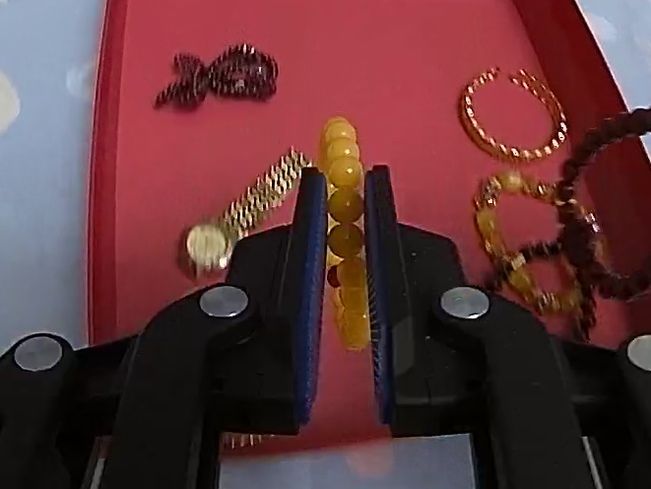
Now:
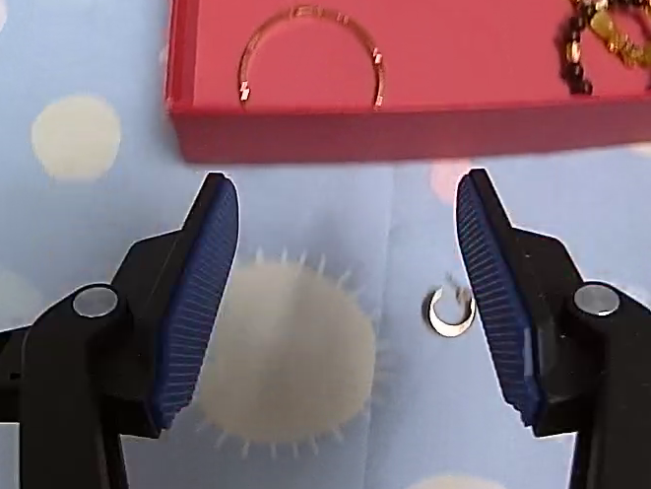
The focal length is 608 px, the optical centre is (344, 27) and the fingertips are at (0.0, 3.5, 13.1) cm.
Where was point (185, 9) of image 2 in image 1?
[101, 305]
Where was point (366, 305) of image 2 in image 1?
out of view
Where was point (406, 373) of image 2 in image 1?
out of view
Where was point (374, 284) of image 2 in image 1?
out of view
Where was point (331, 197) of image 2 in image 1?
[254, 483]
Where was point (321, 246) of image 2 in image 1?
out of view
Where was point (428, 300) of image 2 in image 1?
out of view
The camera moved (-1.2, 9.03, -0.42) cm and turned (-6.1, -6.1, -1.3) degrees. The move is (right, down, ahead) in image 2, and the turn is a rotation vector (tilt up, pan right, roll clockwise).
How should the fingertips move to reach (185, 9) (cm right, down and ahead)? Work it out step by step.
In image 1: (101, 305)
Lens distortion: too large to triangulate
Depth: about 20.3 cm
Right of the camera = (x - centre x) * depth / focal length = (185 - 344) * 20.3 / 608 = -5.3 cm
Down from the camera = (y - centre y) * depth / focal length = (9 - 27) * 20.3 / 608 = -0.6 cm
From the fingertips = (right, down, depth) - fingertips = (-5.3, -0.6, 20.3) - (0.0, 3.5, 13.1) = (-5.3, -4.1, 7.2) cm
Would the fingertips close on that exact spot? no
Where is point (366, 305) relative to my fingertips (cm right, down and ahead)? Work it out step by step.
In image 1: out of view, so can't triangulate
Depth: about 18.5 cm
Right of the camera: about 0.7 cm
Down from the camera: about 9.1 cm
From the fingertips = (right, down, depth) - fingertips = (0.7, 9.1, 18.5) - (0.0, 3.5, 13.1) = (0.7, 5.6, 5.4) cm
Would the fingertips close on that exact spot? no
